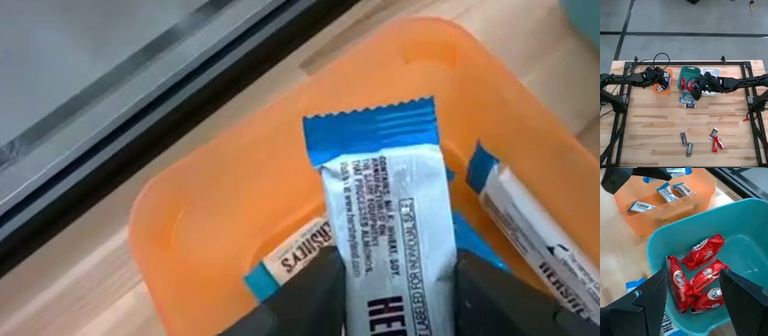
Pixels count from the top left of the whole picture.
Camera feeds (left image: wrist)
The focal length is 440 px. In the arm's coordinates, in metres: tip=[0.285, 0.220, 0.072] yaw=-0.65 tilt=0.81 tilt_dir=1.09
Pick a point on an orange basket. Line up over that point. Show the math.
Orange basket: at (190, 232)
Spot straight below the gripper: (397, 267)
Offset right in the picture ≈ -0.079 m
Offset up in the picture ≈ 0.026 m
Picture right, in the arm's axes = (cos(yaw), sin(yaw)) = (cos(-0.65), sin(-0.65)) = (0.796, -0.605)
Picture up, in the arm's axes = (-sin(yaw), cos(yaw)) = (0.605, 0.796)
Move = offset right × picture right + offset up × picture up = -0.079 × (0.796, -0.605) + 0.026 × (0.605, 0.796) = (-0.047, 0.068) m
New position = tip + move = (0.285, 0.220) + (-0.047, 0.068) = (0.238, 0.288) m
Length of the move = √((-0.047)² + 0.068²) = 0.083 m
Lined up before moving (within 0.02 m)? 0.083 ≥ 0.02, so no
